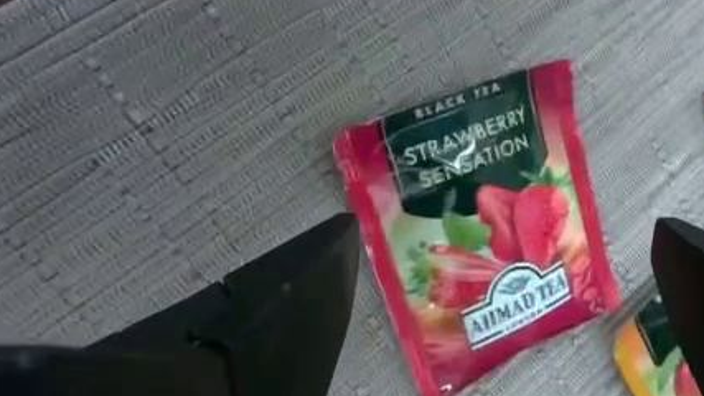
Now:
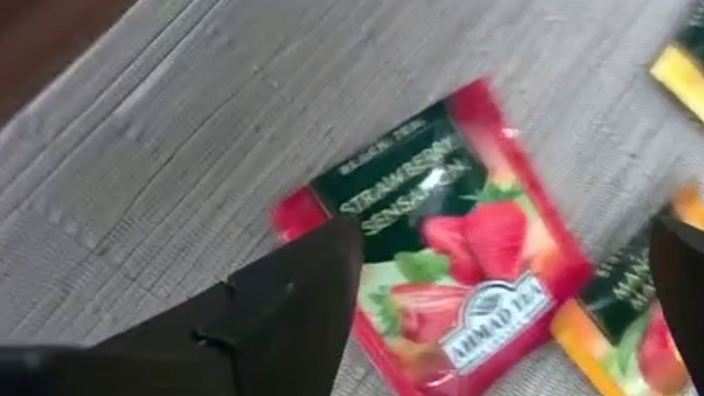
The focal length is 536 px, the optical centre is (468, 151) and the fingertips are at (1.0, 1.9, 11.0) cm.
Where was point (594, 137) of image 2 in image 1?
[644, 149]
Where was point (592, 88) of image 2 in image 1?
[655, 101]
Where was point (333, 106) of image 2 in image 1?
[422, 45]
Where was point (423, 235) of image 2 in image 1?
[475, 200]
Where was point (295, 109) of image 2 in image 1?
[385, 37]
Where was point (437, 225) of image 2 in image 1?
[490, 194]
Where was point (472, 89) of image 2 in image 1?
[555, 68]
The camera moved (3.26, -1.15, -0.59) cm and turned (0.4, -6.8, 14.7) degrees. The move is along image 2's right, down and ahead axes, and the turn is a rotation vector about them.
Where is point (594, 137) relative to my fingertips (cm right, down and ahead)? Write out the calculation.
Same point in image 1: (644, 149)
Lens distortion: small
With the camera's turn undone = (644, 149) rotated by (-0.4, 6.8, -14.7) degrees = (711, 98)
Parallax in x = 711 - 594 = 117 px
Pixels from centre = 711 - 468 = 243 px
Depth = (focal length * move right - pixels from centre * move ahead) / parallax = (536 * 3.26 - 243 * (-0.59)) / 117 = (1747.36 - (-143.37)) / 117 = 1890.73 / 117 = 16.2 cm
Right of the camera = (x - centre x) * depth / focal length = (594 - 468) * 16.2 / 536 = 3.8 cm
Down from the camera = (y - centre y) * depth / focal length = (137 - 151) * 16.2 / 536 = -0.4 cm
Offset = (right, down, depth) - fingertips = (3.8, -0.4, 16.2) - (1.0, 1.9, 11.0) = (2.8, -2.3, 5.2) cm
Would the fingertips close on that exact spot? no
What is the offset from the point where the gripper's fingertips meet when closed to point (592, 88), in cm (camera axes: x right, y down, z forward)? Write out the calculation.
Same point in image 1: (655, 101)
Lens distortion: small
With the camera's turn undone = (655, 101) rotated by (-0.4, 6.8, -14.7) degrees = (709, 46)
Parallax in x = 709 - 592 = 117 px
Pixels from centre = 709 - 468 = 241 px
Depth = (focal length * move right - pixels from centre * move ahead) / parallax = (536 * 3.26 - 241 * (-0.59)) / 117 = (1747.36 - (-142.19)) / 117 = 1889.55 / 117 = 16.1 cm
Right of the camera = (x - centre x) * depth / focal length = (592 - 468) * 16.1 / 536 = 3.7 cm
Down from the camera = (y - centre y) * depth / focal length = (88 - 151) * 16.1 / 536 = -1.9 cm
Offset = (right, down, depth) - fingertips = (3.7, -1.9, 16.1) - (1.0, 1.9, 11.0) = (2.7, -3.8, 5.1) cm
Would the fingertips close on that exact spot? no
